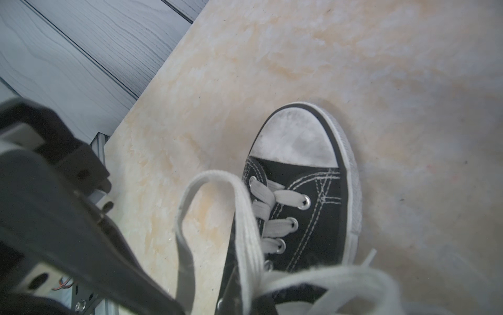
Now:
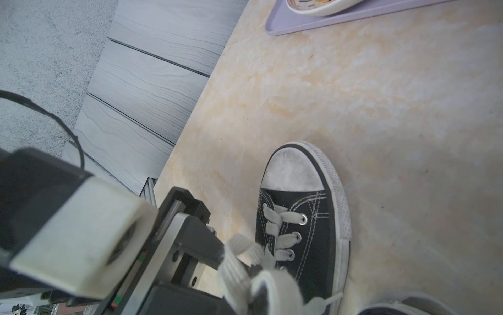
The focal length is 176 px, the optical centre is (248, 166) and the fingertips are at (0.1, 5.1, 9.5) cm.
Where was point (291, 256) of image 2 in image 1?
[281, 248]
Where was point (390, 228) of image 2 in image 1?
[409, 226]
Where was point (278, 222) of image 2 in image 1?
[270, 202]
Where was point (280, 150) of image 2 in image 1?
[283, 109]
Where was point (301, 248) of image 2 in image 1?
[295, 239]
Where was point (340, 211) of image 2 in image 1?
[355, 198]
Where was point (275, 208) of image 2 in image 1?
[268, 184]
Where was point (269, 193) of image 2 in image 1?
[261, 163]
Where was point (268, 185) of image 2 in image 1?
[261, 154]
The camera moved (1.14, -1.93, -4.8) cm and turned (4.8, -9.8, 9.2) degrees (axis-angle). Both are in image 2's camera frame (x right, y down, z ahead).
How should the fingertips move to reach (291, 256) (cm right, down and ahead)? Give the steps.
Match in image 1: (281, 248)
Lens distortion: small
With the camera's turn undone = (281, 248) rotated by (-4.8, 9.8, -9.2) degrees = (331, 262)
Disparity in x = 331 - 291 = 40 px
Pixels from centre = 331 - 248 = 83 px
Depth = (focal length * move right - pixels from centre * move ahead) / disparity = (176 * 1.14 - 83 * (-4.8)) / 40 = (200.64 - (-398.4)) / 40 = 599.04 / 40 = 15.0 cm
Right of the camera: about 3.7 cm
Down from the camera: about 7.1 cm
From the fingertips = (right, down, depth) - fingertips = (3.7, 7.1, 15.0) - (0.1, 5.1, 9.5) = (3.6, 2.0, 5.5) cm
Is that point where the fingertips would close? no
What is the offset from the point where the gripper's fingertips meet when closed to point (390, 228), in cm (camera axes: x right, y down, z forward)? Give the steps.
Match in image 1: (409, 226)
Lens distortion: small
With the camera's turn undone = (409, 226) rotated by (-4.8, 9.8, -9.2) degrees = (494, 222)
Disparity in x = 494 - 390 = 104 px
Pixels from centre = 494 - 248 = 246 px
Depth = (focal length * move right - pixels from centre * move ahead) / disparity = (176 * 1.14 - 246 * (-4.8)) / 104 = (200.64 - (-1180.8)) / 104 = 1381.44 / 104 = 13.3 cm
Right of the camera: about 10.7 cm
Down from the camera: about 4.3 cm
From the fingertips = (right, down, depth) - fingertips = (10.7, 4.3, 13.3) - (0.1, 5.1, 9.5) = (10.6, -0.8, 3.8) cm
Is that point where the fingertips would close? no
